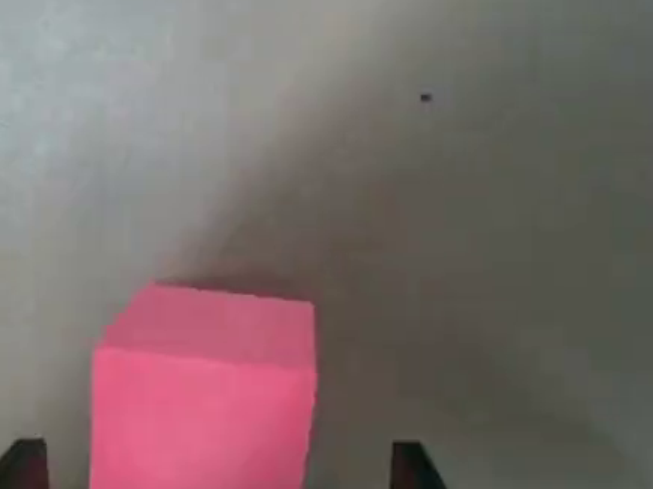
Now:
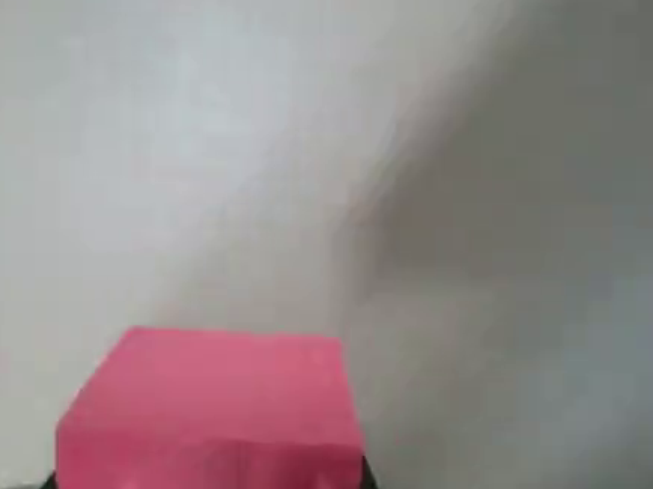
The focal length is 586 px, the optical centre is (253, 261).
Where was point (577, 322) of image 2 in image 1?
[46, 210]
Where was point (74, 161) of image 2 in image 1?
out of view
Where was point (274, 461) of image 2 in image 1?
moved
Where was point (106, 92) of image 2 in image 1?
out of view
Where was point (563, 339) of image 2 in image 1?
[32, 231]
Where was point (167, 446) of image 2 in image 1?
moved
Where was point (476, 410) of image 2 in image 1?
out of view
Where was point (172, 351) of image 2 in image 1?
moved
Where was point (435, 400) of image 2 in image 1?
out of view
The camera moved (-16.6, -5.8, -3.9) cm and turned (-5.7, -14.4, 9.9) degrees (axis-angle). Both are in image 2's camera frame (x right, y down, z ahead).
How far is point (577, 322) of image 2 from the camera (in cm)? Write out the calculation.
Same point in image 1: (46, 210)
Lens distortion: small
With the camera's turn undone = (46, 210) rotated by (5.7, 14.4, -9.9) degrees = (189, 178)
Disparity in x = 189 − 577 = -388 px
Pixels from centre = 189 − 253 = -64 px
Depth = (focal length × move right − pixels from centre × move ahead) ÷ disparity = (586 × (-16.6) − (-64) × (-3.9)) ÷ (-388) = (-9727.6 − 249.6) ÷ (-388) = -9977.2 ÷ (-388) = 25.7 cm
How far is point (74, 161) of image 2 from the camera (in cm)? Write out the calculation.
Same point in image 1: out of view, so can't triangulate
Depth by eye ≈ 29.1 cm
